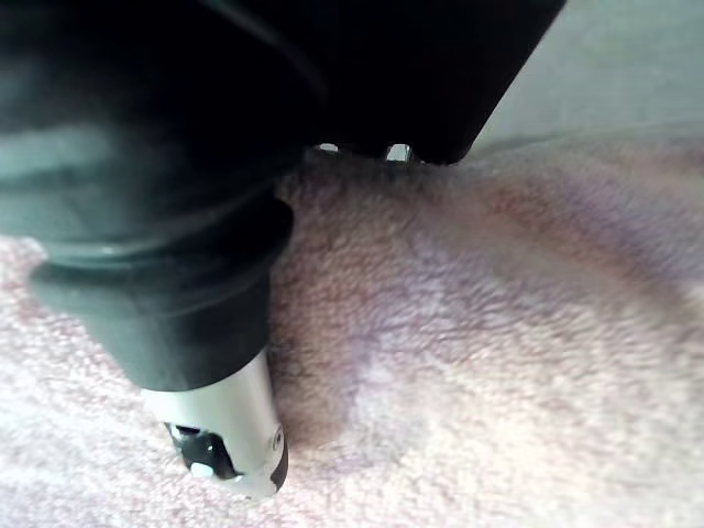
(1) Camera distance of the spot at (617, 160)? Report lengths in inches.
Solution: 4.8 in.
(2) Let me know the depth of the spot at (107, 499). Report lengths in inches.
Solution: 4.2 in.
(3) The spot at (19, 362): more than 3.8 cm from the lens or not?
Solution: Yes.
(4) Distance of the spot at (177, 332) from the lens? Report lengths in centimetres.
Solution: 7.5 cm.
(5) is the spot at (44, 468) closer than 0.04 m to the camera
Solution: No.
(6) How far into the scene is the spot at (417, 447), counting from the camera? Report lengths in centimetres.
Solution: 10.3 cm.
